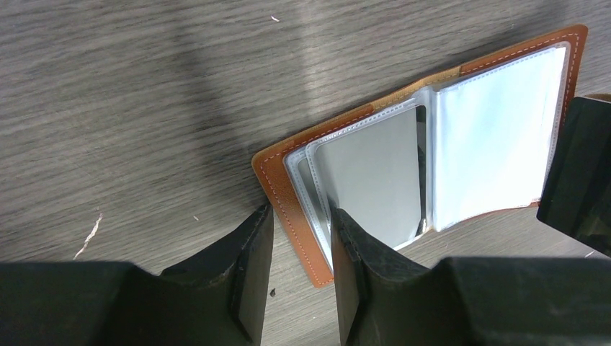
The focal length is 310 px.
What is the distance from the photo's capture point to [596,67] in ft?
0.58

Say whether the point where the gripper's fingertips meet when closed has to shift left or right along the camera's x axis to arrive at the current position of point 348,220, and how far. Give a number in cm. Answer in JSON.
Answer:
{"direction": "right", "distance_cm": 2.0}

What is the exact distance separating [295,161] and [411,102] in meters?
0.06

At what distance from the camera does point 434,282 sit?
37 millimetres

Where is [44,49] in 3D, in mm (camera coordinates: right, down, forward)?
(-77, -37, 91)

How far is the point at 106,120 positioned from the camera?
0.11 meters

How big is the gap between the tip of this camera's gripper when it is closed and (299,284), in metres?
0.06

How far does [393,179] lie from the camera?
0.514 ft

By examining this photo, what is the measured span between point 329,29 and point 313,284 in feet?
0.46

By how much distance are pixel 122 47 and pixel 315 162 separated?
0.08 m

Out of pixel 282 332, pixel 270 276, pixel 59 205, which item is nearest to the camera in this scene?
pixel 59 205

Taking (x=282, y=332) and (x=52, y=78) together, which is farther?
(x=282, y=332)

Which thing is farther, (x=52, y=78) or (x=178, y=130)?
(x=178, y=130)

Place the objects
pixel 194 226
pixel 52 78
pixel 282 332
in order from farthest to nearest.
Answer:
pixel 282 332 > pixel 194 226 > pixel 52 78

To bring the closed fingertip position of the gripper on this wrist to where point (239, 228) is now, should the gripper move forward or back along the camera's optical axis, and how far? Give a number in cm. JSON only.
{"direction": "back", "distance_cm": 3.9}

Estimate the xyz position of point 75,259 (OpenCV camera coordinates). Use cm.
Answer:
(-9.9, 3.7, 13.3)

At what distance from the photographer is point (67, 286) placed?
3.2 cm

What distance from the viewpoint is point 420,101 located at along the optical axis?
141 mm

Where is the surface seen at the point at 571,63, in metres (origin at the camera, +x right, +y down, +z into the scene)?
(0.129, -0.054, 0.149)

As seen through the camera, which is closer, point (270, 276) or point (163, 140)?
point (163, 140)

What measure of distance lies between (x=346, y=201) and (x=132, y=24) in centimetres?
11.2

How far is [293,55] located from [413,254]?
6.27 inches

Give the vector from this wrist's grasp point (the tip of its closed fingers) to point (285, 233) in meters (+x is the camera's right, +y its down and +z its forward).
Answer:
(-0.007, 0.013, 0.012)

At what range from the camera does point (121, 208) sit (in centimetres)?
12.4

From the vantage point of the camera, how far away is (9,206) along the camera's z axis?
110 mm

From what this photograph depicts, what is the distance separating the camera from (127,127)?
0.11 meters

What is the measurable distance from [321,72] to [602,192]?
0.483 ft
